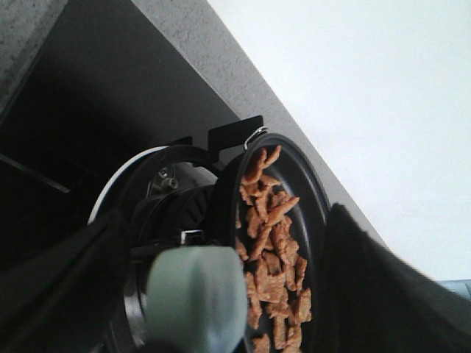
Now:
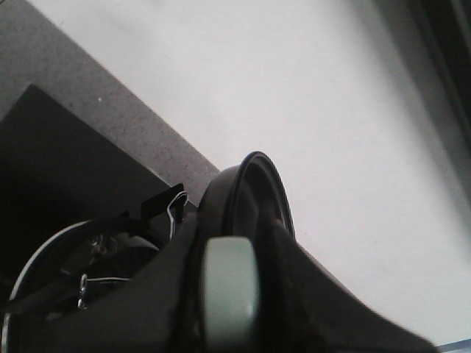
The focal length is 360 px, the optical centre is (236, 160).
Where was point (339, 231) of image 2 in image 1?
[382, 172]
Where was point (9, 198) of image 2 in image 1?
[75, 113]
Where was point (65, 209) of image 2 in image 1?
[132, 130]
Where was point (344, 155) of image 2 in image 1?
[420, 96]
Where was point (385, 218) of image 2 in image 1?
[436, 166]
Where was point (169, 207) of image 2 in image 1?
[247, 142]
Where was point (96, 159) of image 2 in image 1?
[160, 70]
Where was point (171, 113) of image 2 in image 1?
[237, 19]
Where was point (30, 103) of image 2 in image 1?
out of view
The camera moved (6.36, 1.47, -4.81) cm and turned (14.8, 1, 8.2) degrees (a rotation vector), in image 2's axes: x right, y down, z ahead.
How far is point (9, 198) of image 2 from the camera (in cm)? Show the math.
In image 1: (75, 113)
Lens distortion: small
With the camera's turn undone = (75, 113) rotated by (-14.8, -1, -8.2) degrees = (68, 231)
Shift in x = 68 - 9 = 59 px
Pixels from centre = 68 - 236 = -168 px
Depth = (focal length * move right - pixels from centre * move ahead) / shift = (360 * 6.36 - (-168) * (-4.81)) / 59 = (2289.6 - 808.08) / 59 = 1481.52 / 59 = 25.1 cm
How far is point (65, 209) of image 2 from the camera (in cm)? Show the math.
In image 1: (132, 130)
Lens distortion: small
With the camera's turn undone = (132, 130) rotated by (-14.8, -1, -8.2) degrees = (127, 240)
Shift in x = 127 - 65 = 62 px
Pixels from centre = 127 - 236 = -109 px
Depth = (focal length * move right - pixels from centre * move ahead) / shift = (360 * 6.36 - (-109) * (-4.81)) / 62 = (2289.6 - 524.29) / 62 = 1765.31 / 62 = 28.5 cm
